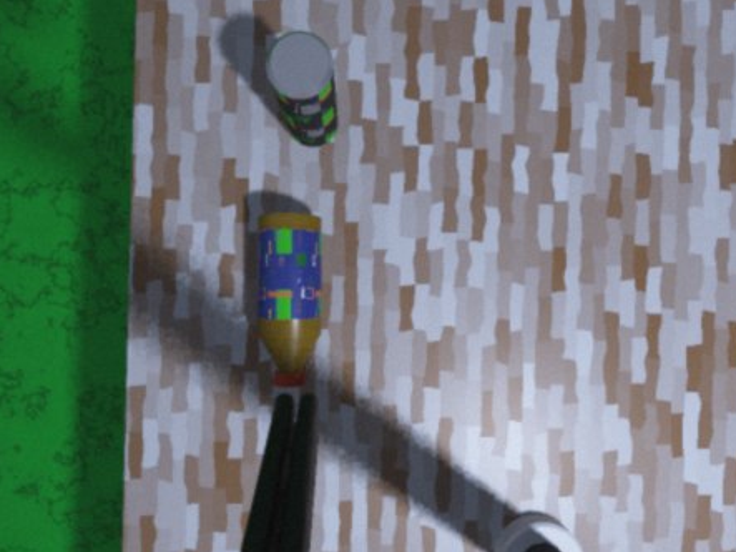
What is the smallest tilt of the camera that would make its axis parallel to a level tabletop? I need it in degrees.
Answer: 87
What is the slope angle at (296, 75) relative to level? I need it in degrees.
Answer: 0
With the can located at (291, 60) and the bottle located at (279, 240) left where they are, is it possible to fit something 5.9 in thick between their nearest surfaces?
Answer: No.
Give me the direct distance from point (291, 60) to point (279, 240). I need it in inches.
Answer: 5.9
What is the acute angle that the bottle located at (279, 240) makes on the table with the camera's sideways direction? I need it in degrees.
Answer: 90
